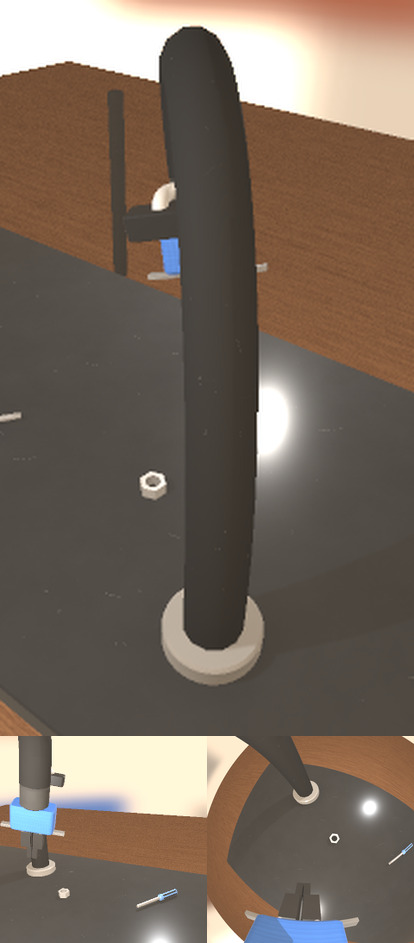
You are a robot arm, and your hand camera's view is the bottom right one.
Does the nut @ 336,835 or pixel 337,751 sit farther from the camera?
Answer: Pixel 337,751 is the farther one.
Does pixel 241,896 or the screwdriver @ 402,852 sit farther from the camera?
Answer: Pixel 241,896 is the farther one.
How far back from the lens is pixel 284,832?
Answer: Approximately 323 mm.
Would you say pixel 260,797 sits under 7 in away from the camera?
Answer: no
